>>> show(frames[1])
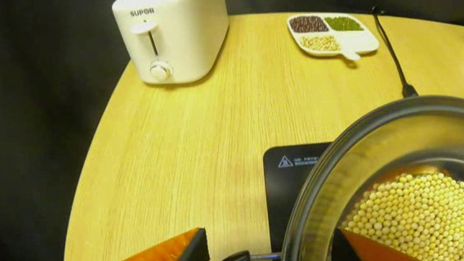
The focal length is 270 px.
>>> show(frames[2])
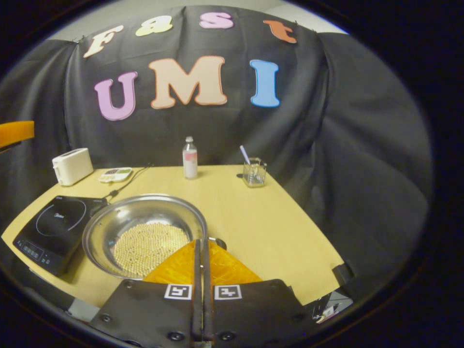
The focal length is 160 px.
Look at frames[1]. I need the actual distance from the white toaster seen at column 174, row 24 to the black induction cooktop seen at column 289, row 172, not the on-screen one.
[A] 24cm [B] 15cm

[A] 24cm

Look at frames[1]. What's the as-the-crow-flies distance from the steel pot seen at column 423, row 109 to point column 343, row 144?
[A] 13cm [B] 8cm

[B] 8cm

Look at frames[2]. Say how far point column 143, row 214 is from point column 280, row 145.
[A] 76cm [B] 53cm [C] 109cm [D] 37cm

[A] 76cm

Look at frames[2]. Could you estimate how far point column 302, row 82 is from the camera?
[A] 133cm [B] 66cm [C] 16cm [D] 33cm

[B] 66cm

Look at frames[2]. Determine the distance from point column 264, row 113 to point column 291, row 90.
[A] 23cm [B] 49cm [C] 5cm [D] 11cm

[A] 23cm

